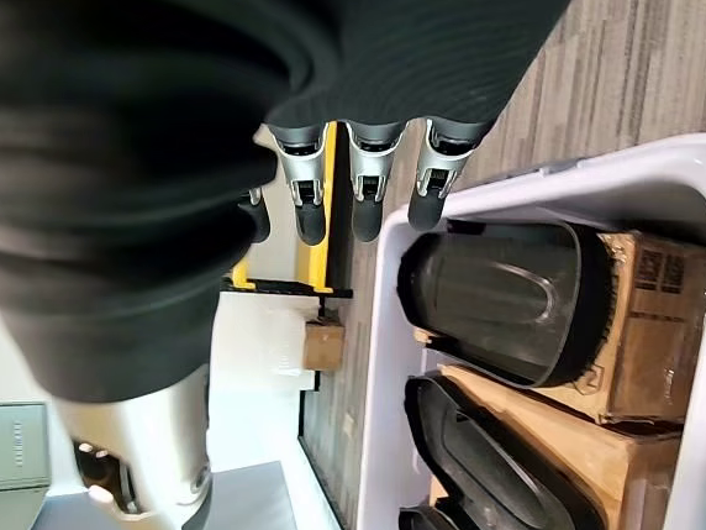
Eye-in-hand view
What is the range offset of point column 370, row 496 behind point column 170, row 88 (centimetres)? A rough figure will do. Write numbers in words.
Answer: fifty-one centimetres
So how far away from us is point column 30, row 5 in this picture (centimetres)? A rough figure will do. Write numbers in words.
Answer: four centimetres
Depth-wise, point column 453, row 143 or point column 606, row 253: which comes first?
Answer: point column 453, row 143
